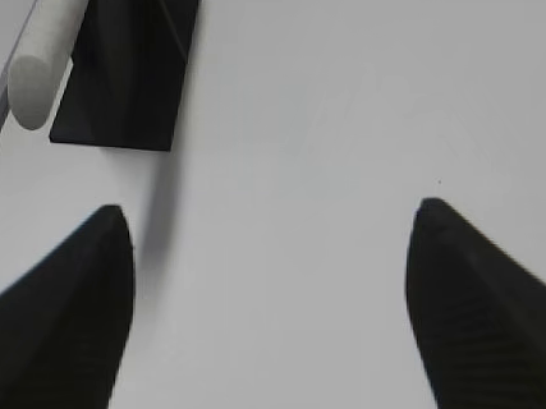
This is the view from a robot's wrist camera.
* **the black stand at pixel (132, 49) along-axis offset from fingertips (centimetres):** 28.4
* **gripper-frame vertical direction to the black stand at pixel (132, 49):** down
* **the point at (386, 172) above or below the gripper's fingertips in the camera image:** above
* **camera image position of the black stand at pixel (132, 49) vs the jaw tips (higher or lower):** higher
